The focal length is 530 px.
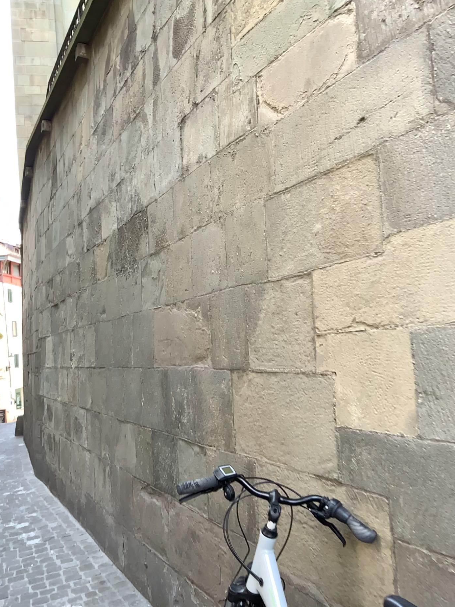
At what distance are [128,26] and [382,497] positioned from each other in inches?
132

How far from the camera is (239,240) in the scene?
2.22 m

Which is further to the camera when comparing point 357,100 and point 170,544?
point 170,544

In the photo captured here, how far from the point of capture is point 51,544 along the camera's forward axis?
4216mm

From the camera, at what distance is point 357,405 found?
1.62 m

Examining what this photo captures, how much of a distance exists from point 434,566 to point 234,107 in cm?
184

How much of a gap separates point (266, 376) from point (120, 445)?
1922 mm

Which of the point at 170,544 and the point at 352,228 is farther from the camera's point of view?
the point at 170,544

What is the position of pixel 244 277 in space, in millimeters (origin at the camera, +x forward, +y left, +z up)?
(2186, -69, 107)

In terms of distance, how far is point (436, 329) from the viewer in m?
1.37

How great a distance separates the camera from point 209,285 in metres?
2.46

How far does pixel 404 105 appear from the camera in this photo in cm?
148

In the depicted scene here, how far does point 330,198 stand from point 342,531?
1065mm

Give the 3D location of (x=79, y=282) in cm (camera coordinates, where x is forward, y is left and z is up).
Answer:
(470, 132, 19)

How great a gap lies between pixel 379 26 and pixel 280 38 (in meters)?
0.53

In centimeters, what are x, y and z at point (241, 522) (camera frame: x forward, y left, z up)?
(217, -6, -89)

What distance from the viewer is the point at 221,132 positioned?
7.77 ft

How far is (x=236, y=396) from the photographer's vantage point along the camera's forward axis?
7.31ft

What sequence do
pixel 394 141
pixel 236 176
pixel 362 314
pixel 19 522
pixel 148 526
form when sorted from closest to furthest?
pixel 394 141 → pixel 362 314 → pixel 236 176 → pixel 148 526 → pixel 19 522

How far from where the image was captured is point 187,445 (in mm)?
2671

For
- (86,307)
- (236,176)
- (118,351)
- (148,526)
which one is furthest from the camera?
(86,307)

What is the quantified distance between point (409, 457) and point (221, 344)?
3.47 feet

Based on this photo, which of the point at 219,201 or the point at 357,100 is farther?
the point at 219,201
